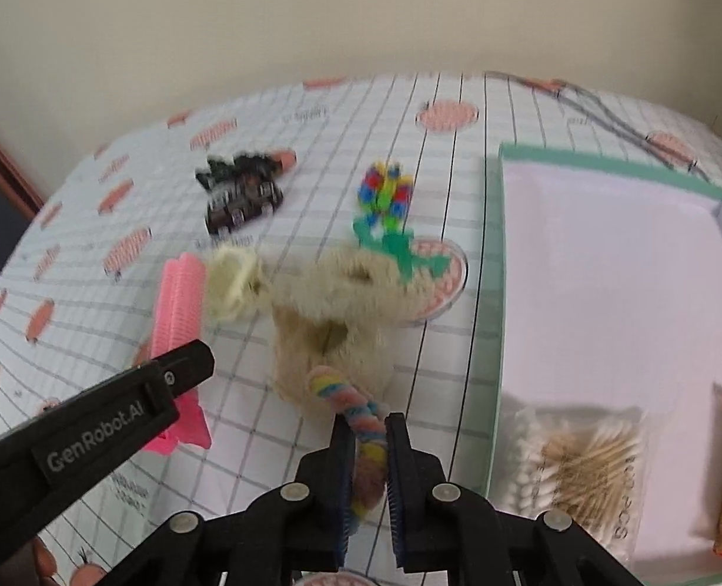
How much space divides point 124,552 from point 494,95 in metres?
0.562

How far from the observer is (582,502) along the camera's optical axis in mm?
111

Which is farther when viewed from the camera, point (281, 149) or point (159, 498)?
point (281, 149)

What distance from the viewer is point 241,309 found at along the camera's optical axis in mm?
241

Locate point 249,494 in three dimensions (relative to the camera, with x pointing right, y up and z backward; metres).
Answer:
(-0.065, -0.115, -0.179)

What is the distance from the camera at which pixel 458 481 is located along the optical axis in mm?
161

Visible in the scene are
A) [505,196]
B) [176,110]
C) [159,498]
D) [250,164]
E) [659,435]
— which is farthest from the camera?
[176,110]

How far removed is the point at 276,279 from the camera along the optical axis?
266mm

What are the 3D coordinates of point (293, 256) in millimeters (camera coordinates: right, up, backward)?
(-52, 29, -276)

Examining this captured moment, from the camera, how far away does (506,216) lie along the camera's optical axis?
0.248m

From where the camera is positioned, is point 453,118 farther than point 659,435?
Yes

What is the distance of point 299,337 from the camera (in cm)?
20.4

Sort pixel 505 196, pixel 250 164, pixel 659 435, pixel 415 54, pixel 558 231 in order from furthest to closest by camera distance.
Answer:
pixel 415 54, pixel 250 164, pixel 505 196, pixel 558 231, pixel 659 435

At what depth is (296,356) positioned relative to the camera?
7.71 inches

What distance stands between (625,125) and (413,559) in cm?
44.7

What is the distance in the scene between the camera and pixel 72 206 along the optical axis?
51.8cm

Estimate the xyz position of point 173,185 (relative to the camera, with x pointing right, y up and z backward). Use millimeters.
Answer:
(-239, 143, -406)

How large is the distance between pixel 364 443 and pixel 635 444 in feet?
0.437

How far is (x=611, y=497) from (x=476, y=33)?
520 mm

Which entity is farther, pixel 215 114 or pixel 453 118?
pixel 215 114

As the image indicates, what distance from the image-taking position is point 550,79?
39.4 cm

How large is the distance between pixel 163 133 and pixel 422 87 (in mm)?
458

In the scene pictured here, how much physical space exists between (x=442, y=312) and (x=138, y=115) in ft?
2.598
